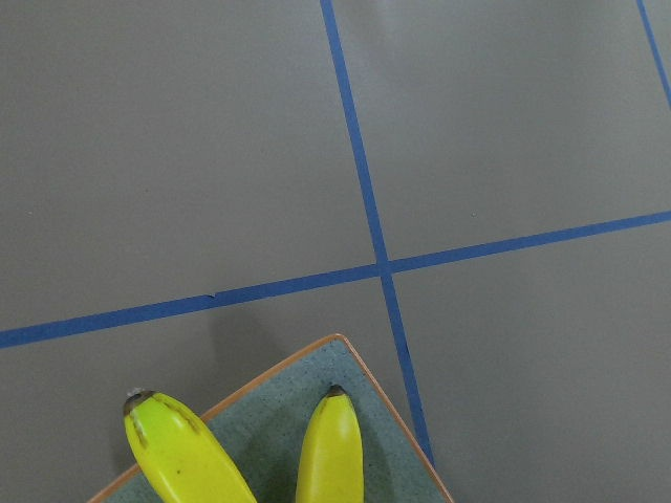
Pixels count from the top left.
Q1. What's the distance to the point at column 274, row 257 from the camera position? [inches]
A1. Its depth is about 14.1 in.

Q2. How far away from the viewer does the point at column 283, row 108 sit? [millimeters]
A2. About 383 mm.

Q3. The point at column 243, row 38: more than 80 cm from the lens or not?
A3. No

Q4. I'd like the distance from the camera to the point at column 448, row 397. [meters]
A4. Looks like 0.388 m.

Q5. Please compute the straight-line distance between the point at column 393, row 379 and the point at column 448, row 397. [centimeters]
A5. Just about 5.0 cm.

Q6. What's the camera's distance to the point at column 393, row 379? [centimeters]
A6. 37.5 cm from the camera.

